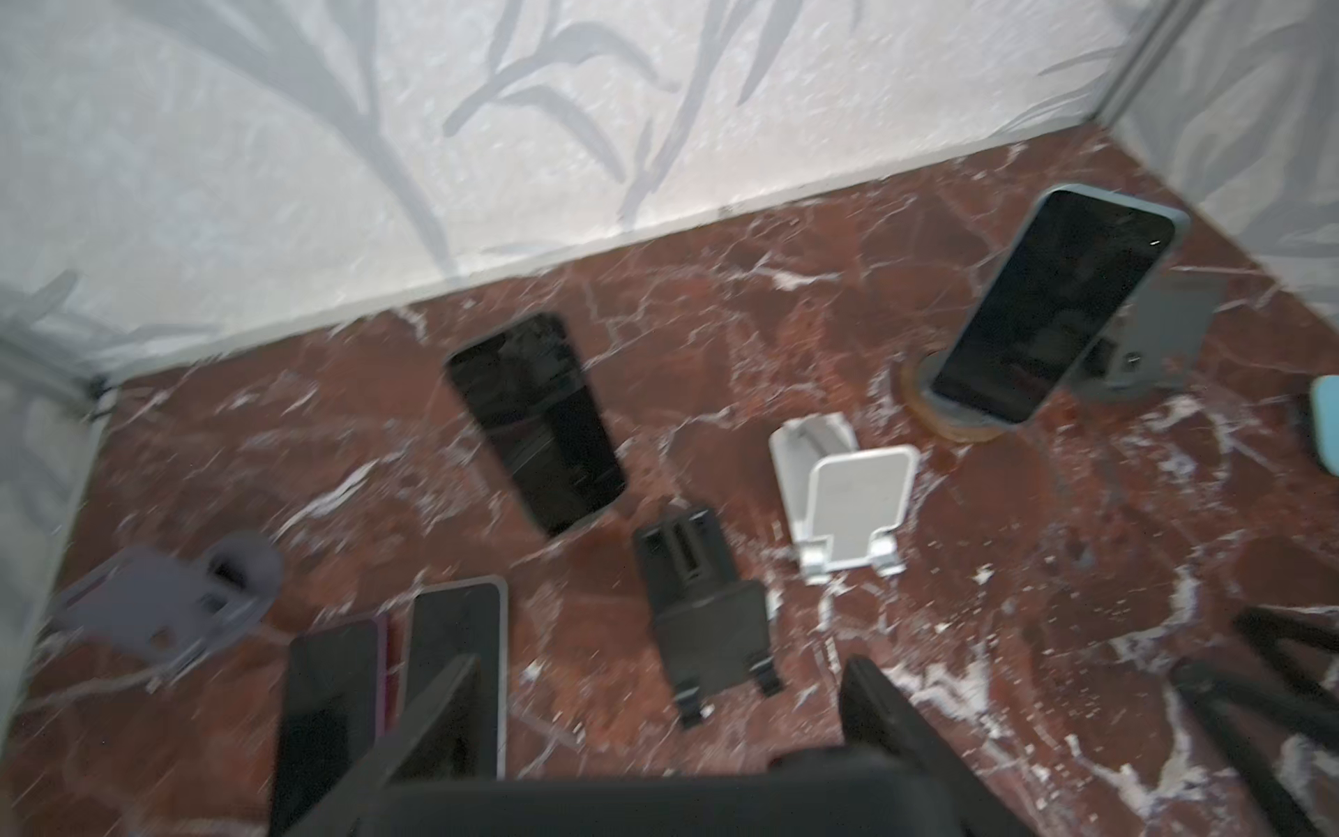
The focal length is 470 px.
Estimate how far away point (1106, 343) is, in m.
0.374
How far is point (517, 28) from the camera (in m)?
0.372
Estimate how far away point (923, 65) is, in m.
0.491
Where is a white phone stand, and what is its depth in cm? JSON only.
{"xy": [844, 486], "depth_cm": 29.6}
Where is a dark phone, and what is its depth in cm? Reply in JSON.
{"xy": [518, 379], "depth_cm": 27.2}
